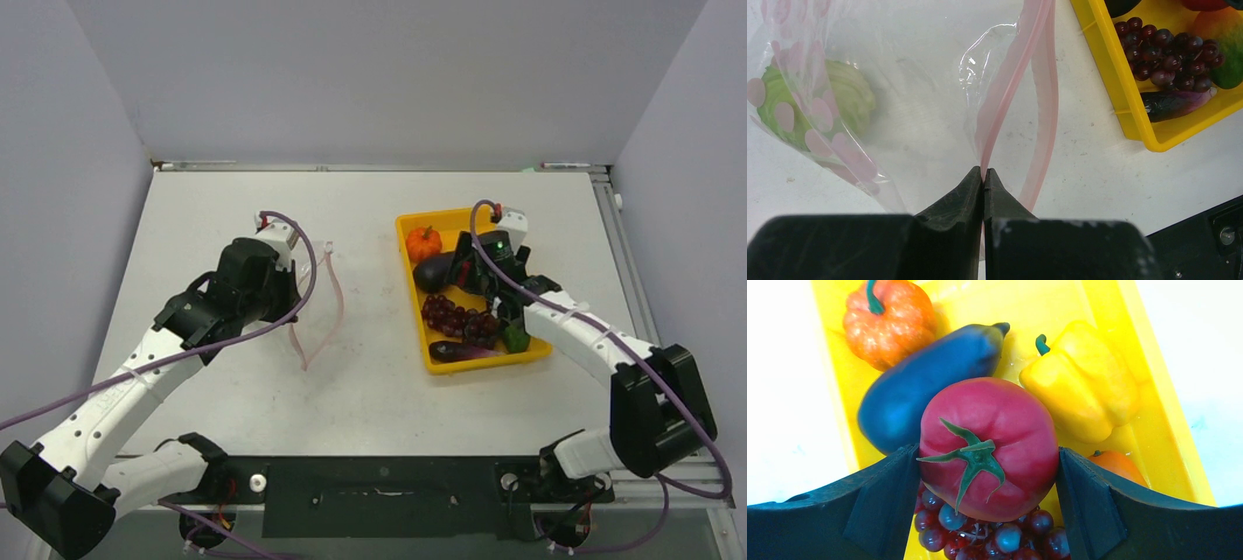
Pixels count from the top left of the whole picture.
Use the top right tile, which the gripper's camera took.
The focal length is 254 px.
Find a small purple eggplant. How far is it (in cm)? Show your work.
Pixel: (1175, 104)
Edge pixels: (1179, 90), (1181, 116)
Size in the image = √((1181 − 1179)² + (116 − 90)²) = 26 px
Actual size ≈ 3.7 cm
Distance = focal length × actual size ÷ size in the image = 254 × 3.7 ÷ 26 = 36.1 cm
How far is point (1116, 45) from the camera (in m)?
0.300
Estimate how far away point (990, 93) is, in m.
0.336
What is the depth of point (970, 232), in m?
0.076
